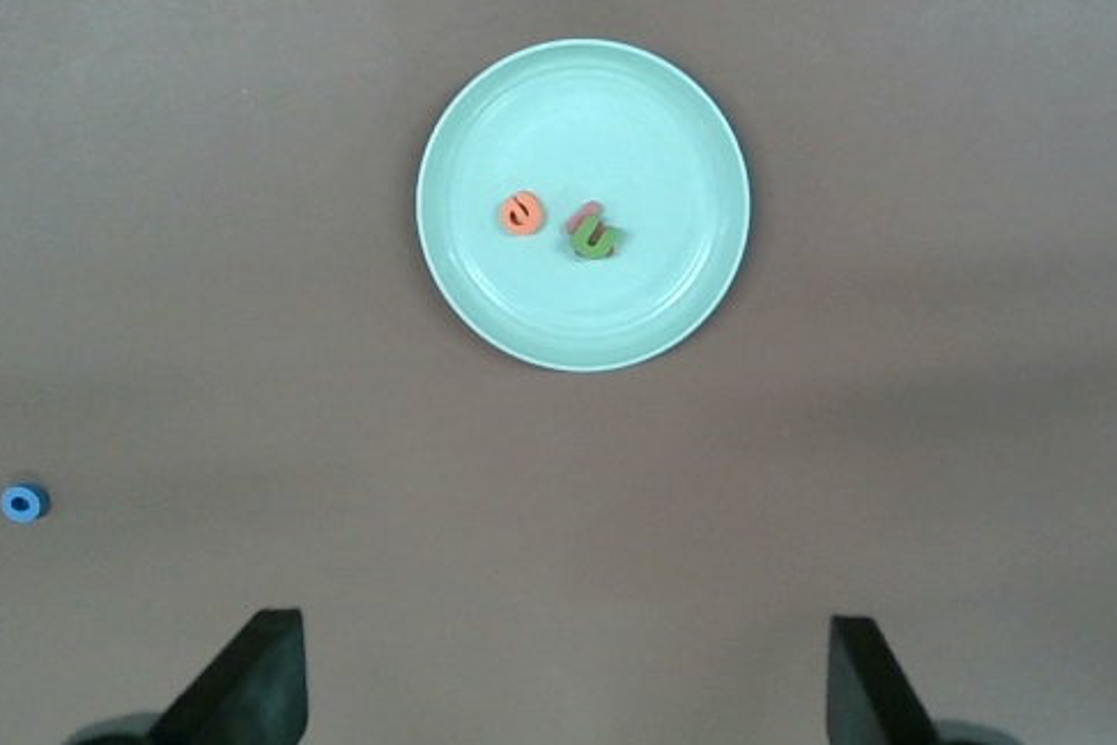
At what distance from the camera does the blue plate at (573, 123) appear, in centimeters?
53.6 centimeters
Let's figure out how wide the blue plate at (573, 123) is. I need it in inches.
7.8 inches
